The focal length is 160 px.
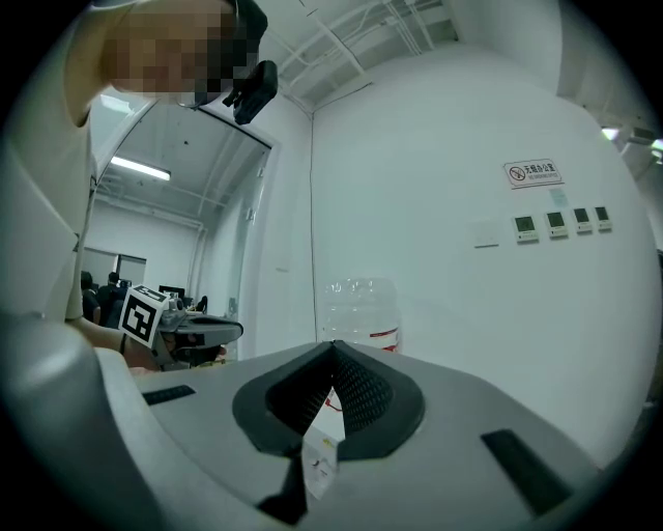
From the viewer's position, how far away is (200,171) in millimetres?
2265

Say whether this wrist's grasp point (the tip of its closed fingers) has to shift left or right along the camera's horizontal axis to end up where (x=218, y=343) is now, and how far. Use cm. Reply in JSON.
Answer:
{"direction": "left", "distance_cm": 18.1}

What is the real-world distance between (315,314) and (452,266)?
65.6 centimetres

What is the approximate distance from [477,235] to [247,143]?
2828 millimetres

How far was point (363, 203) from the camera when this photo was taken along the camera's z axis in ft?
2.42

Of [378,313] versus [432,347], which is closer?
[378,313]

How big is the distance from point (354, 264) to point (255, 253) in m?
0.56

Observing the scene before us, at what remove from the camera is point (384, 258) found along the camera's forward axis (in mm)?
629

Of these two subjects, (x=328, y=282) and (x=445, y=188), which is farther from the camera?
(x=328, y=282)

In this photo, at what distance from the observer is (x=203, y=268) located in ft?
10.47

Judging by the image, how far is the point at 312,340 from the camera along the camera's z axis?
0.78 meters

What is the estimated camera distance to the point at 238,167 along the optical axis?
7.376 feet

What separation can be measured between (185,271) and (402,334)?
14.531 feet

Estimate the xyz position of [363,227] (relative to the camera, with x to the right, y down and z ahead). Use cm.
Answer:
(14.3, -17.5, 71.7)

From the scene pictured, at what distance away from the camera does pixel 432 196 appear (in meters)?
0.54

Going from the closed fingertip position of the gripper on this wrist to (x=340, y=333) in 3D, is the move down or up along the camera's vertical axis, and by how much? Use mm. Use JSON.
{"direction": "down", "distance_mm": 136}

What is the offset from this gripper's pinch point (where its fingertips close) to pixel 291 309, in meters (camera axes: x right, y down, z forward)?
(-0.241, 0.218, 0.811)

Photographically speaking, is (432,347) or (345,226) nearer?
(432,347)

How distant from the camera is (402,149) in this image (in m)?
0.65

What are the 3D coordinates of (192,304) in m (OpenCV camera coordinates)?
(-3.165, 0.889, 2.788)

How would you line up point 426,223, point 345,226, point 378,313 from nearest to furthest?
point 378,313 → point 426,223 → point 345,226

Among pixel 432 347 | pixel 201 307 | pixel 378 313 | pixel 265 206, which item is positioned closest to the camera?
pixel 378 313

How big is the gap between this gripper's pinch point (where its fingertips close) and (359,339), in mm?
320

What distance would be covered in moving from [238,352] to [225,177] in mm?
3104

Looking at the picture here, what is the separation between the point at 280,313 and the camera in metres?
0.90

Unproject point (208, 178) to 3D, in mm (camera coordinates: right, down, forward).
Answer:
(-2452, -1707, 2400)

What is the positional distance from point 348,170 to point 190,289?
418.9 cm
